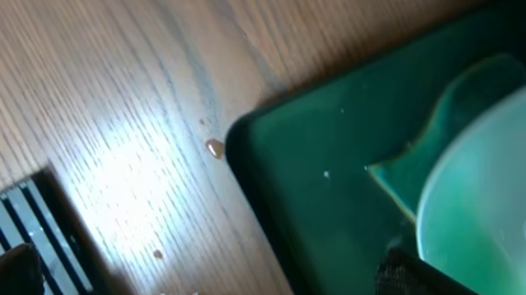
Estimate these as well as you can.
Q: The sponge closer than 110 mm to the fingertips?
A: no
